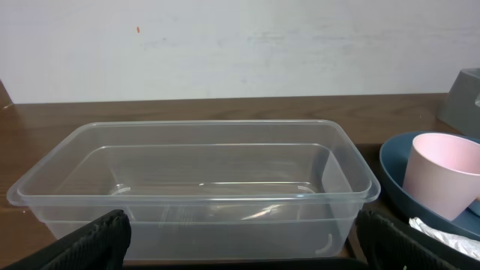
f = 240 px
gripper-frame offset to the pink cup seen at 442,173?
right: 19.9 cm; down: 6.7 cm; forward: 12.7 cm

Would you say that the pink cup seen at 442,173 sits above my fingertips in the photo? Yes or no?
yes

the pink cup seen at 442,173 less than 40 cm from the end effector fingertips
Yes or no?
yes

